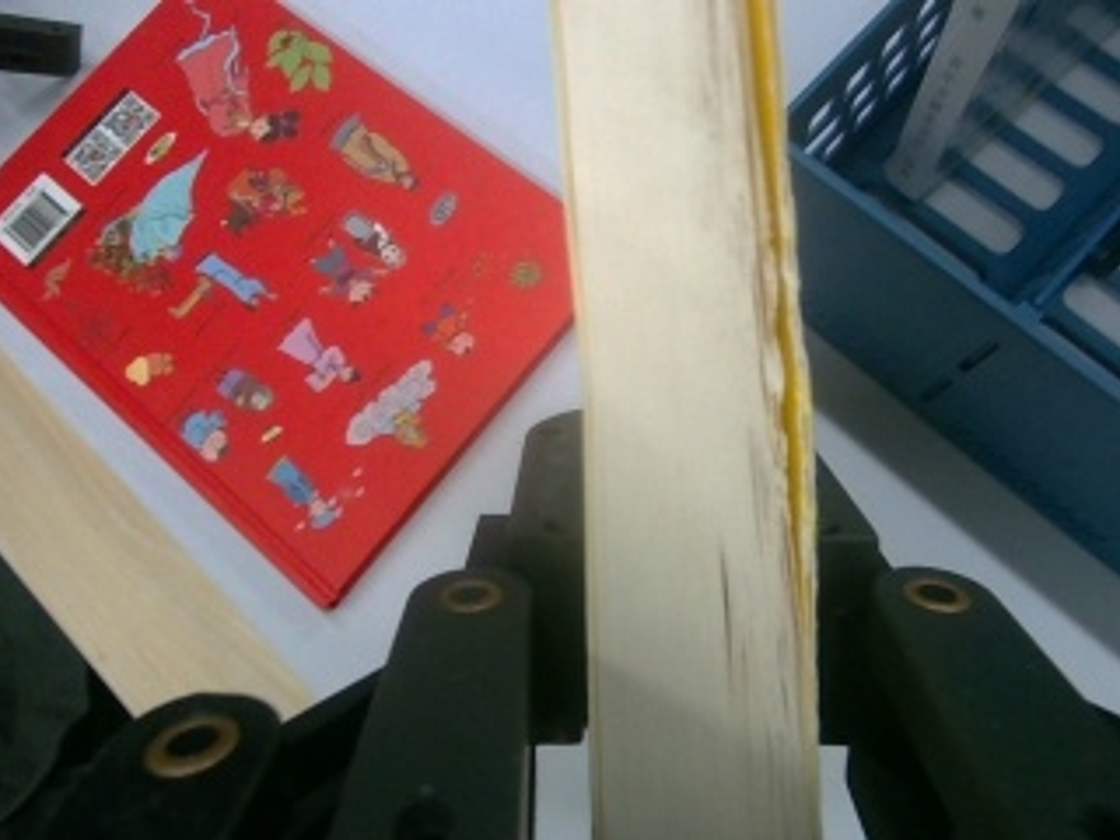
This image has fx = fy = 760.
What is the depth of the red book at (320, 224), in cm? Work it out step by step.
Physical span ≈ 17.4 cm
Edges: (129, 425), (429, 111)
Span in the image = √((429 − 129)² + (425 − 111)²) = 434 px
Depth = focal length × physical span ÷ span in the image = 760 × 17.4 ÷ 434 = 30.5 cm
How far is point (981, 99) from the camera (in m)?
0.240
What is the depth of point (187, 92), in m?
0.327
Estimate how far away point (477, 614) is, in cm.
6.9
